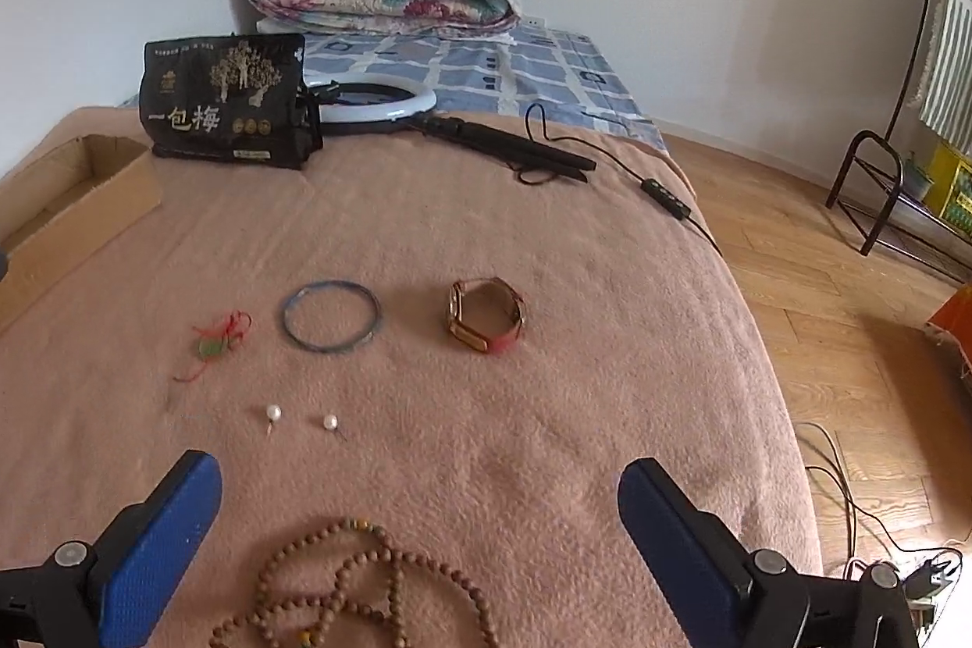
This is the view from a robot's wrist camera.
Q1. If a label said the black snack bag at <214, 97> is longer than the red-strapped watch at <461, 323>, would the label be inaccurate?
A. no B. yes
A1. A

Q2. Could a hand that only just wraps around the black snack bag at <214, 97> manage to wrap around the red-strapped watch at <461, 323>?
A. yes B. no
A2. A

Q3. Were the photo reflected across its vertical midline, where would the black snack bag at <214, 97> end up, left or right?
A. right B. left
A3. A

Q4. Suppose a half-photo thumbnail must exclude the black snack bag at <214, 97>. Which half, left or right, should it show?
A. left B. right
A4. B

